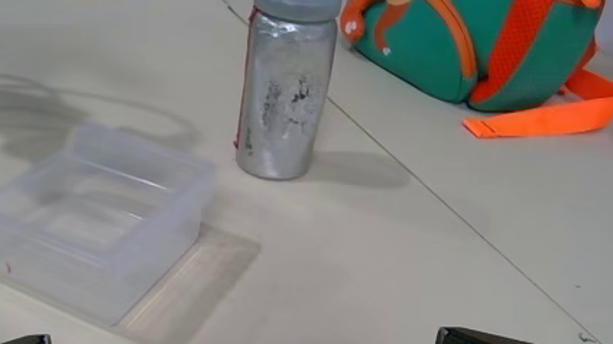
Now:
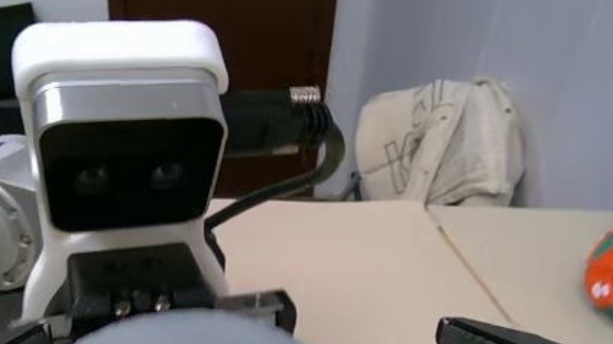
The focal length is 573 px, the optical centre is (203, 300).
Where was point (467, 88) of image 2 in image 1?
out of view
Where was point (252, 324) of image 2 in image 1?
out of view
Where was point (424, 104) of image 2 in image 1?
out of view
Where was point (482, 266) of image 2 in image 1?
hidden
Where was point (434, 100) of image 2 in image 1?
out of view
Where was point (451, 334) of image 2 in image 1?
on the gripper
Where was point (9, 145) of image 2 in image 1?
out of view
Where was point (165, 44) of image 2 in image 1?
out of view
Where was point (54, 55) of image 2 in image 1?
out of view
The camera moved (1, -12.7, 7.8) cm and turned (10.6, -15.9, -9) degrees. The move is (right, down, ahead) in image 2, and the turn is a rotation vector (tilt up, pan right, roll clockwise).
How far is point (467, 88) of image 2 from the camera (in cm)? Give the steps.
Same point in image 1: out of view, so can't triangulate
Depth by eye ≈ 128.5 cm
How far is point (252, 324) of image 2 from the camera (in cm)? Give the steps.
Same point in image 1: out of view, so can't triangulate
Depth by eye ≈ 9.4 cm
